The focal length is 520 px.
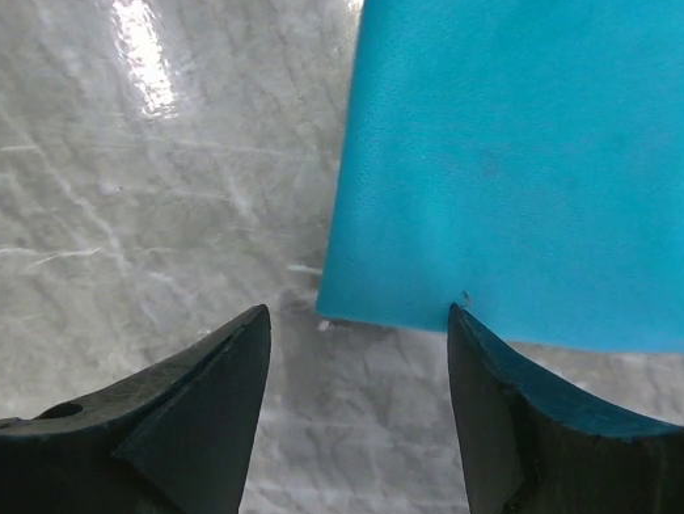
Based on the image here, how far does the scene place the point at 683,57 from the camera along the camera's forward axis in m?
0.141

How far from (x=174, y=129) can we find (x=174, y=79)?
0.045ft

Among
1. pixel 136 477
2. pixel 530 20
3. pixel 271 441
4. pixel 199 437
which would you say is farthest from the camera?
pixel 271 441

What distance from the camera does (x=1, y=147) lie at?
152 millimetres

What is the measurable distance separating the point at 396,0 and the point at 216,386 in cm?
10.9

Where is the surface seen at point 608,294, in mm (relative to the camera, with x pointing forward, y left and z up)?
(158, -85, -12)

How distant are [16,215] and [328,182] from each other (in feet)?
0.304

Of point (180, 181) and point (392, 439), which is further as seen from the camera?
point (392, 439)

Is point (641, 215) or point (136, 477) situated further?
point (641, 215)

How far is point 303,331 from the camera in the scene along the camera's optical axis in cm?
16.8

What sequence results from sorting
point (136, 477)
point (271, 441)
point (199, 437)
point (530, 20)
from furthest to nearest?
point (271, 441) > point (530, 20) > point (199, 437) > point (136, 477)

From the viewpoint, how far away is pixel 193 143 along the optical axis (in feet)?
0.498

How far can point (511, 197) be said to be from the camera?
0.152m

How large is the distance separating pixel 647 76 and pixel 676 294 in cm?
6.8

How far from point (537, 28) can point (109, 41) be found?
0.119m

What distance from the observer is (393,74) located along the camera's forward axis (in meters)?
0.144

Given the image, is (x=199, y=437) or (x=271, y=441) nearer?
(x=199, y=437)

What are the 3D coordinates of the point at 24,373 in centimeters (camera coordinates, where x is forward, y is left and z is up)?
(17.1, 10.2, -3.7)

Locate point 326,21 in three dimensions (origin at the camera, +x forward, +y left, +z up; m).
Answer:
(0.143, 0.004, 0.065)

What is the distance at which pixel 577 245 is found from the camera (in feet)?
0.507

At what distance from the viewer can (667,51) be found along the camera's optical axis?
141 mm

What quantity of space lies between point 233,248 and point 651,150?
5.11 inches

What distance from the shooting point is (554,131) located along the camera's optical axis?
0.147m
